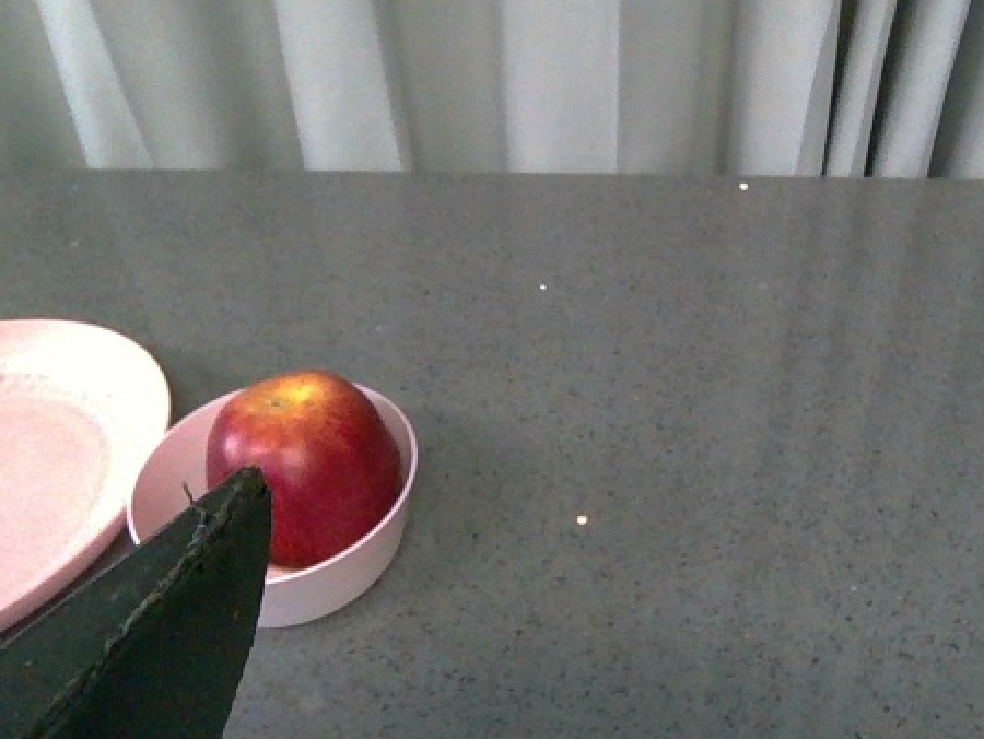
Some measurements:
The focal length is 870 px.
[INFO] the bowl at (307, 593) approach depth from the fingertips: 16.2 cm
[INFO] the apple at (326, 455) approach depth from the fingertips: 18.9 cm
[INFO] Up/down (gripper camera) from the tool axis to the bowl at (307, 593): Down
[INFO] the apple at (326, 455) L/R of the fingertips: Left
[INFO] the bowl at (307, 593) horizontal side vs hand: Left
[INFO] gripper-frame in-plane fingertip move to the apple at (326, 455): 9.9 cm to the left, then 15.6 cm down
